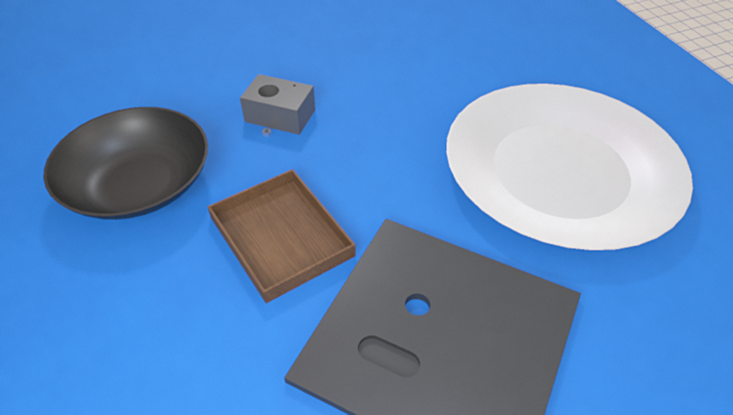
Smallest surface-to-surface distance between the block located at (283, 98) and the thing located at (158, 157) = 6 centimeters
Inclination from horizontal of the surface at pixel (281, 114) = 90 degrees
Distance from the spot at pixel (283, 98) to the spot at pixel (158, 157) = 15 centimeters
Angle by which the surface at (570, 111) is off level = 21 degrees
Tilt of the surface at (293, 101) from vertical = 90 degrees
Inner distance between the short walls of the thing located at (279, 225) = 12 centimeters
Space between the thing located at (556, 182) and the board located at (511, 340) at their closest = 3 centimeters
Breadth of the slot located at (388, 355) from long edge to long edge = 2 centimeters
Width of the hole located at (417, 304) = 2 centimeters
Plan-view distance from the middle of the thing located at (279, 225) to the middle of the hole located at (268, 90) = 19 centimeters
